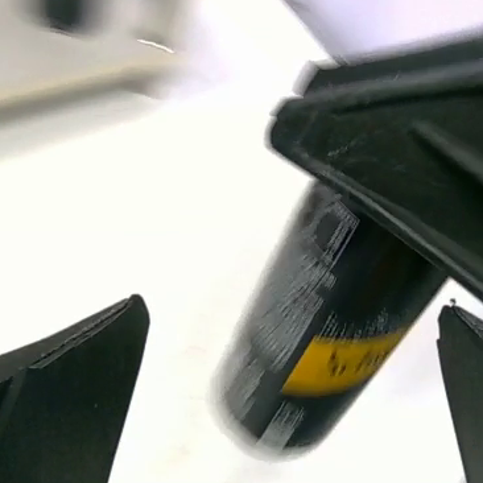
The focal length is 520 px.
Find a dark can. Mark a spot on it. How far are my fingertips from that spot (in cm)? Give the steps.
Where the fingertips would meet: at (291, 314), depth ≈ 14.9 cm
Dark can: at (345, 292), depth ≈ 15.3 cm
Ahead = object depth − fingertip depth = 15.3 − 14.9 = 0.4 cm
Right of the fingertips ≈ 1.6 cm
Down from the fingertips ≈ -0.6 cm
Distance = √(ahead² + right² + down²) = √(0.4² + 1.6² + (-0.6)²) = 1.8 cm
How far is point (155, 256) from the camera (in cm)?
45.7
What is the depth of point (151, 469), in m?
0.363
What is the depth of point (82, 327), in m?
0.117
